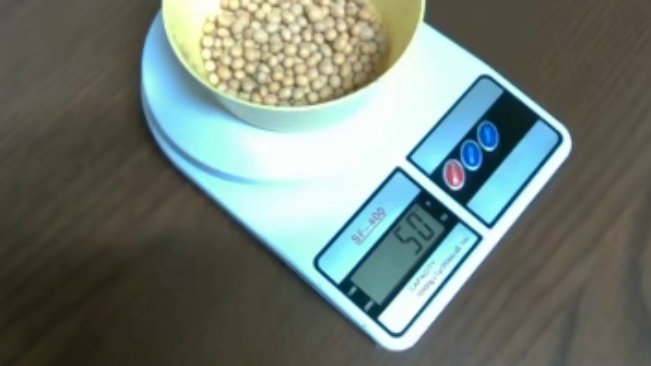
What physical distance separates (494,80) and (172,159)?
17.6 cm

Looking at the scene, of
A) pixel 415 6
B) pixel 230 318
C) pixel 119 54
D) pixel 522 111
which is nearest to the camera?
pixel 415 6

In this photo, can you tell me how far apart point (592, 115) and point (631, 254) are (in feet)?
0.27

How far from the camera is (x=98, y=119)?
0.34 metres

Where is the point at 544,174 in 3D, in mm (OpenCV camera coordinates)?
(112, -4, 313)

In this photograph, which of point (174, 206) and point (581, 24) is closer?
point (174, 206)

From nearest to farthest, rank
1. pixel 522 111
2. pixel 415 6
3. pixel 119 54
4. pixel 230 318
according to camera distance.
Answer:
pixel 415 6 < pixel 230 318 < pixel 522 111 < pixel 119 54

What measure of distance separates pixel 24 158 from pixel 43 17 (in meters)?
0.10

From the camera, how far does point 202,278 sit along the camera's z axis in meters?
0.31

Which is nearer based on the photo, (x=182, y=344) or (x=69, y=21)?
(x=182, y=344)

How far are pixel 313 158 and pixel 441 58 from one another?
0.10 m

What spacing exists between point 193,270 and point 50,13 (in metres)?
0.20

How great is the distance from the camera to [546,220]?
1.043 feet

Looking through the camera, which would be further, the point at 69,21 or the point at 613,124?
the point at 69,21

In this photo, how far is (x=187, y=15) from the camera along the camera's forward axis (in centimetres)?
29.1

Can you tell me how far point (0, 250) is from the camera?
1.032 ft

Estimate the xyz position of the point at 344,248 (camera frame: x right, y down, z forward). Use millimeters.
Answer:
(9, 32, 292)

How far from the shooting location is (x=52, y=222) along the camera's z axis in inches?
12.61

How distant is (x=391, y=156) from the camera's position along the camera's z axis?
0.31 metres

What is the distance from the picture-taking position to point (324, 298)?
28.7 centimetres

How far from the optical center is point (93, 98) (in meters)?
0.35

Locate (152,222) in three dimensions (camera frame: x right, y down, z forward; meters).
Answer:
(-0.093, 0.022, 0.320)

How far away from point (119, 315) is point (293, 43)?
164 millimetres
